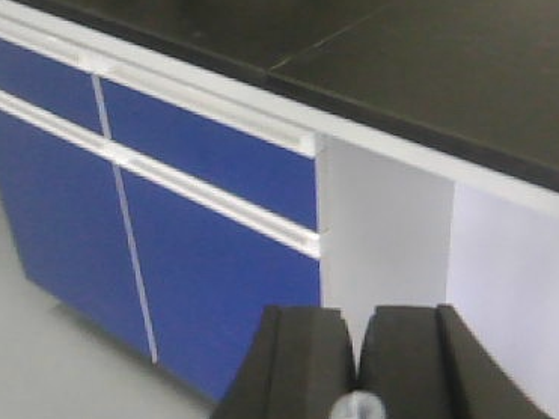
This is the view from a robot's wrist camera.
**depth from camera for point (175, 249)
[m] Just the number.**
1.124

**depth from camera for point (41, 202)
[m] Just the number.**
1.348

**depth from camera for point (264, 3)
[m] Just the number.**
0.931

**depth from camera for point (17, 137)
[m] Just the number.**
1.281

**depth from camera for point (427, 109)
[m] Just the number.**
0.688

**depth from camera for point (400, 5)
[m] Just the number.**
0.909

